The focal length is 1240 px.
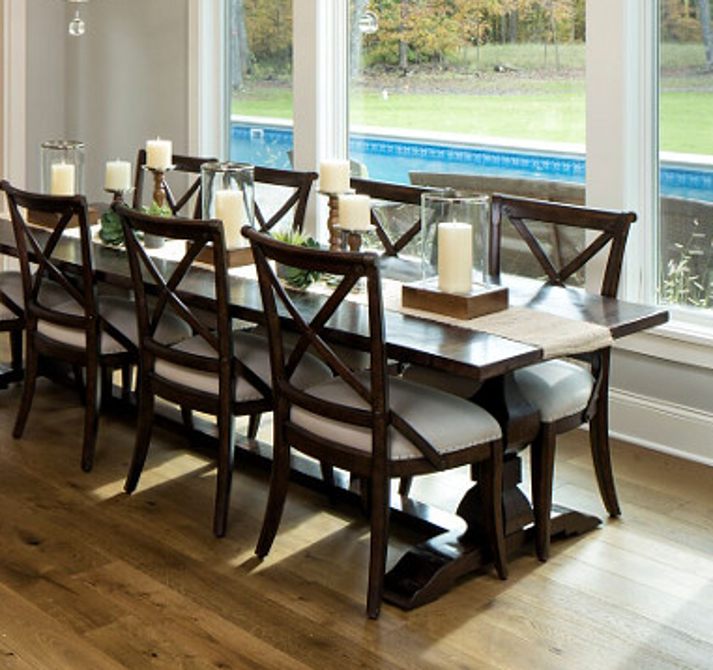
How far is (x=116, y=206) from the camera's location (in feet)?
12.7

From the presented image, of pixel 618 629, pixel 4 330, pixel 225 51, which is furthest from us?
pixel 225 51

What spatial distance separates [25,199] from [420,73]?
2.04 m

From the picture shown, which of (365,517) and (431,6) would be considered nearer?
(365,517)

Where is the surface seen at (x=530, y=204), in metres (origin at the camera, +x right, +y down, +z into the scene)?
(0.58, -0.44, 4.17)

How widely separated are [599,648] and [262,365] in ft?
4.26

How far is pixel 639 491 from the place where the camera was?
13.9 ft

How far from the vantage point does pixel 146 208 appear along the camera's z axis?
17.4ft

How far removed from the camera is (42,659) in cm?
299

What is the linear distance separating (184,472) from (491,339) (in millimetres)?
1462

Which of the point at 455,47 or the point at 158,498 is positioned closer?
the point at 158,498

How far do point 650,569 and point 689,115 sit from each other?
1.81m

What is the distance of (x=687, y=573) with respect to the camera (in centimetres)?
359

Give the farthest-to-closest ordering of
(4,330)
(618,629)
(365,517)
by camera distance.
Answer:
1. (4,330)
2. (365,517)
3. (618,629)

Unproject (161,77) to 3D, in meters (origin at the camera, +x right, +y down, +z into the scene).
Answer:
(-1.06, -1.40, 6.61)

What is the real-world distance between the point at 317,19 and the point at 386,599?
3.22 metres

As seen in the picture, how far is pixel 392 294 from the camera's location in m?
3.85

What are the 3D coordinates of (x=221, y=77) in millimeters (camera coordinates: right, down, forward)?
(-705, -1348, 6375)

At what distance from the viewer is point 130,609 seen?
3262 mm

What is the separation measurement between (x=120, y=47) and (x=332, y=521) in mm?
3911

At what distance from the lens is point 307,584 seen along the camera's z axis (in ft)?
11.3

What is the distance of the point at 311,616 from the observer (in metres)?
3.25

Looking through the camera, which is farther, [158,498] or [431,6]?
[431,6]
